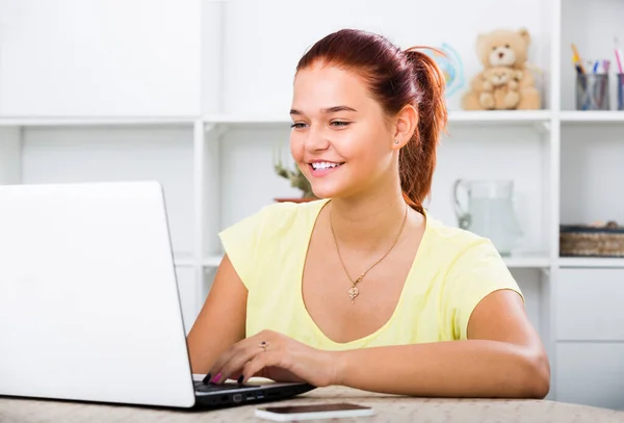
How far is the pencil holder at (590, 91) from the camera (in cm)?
297.9
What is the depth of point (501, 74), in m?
3.00
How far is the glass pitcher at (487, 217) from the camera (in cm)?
300.4
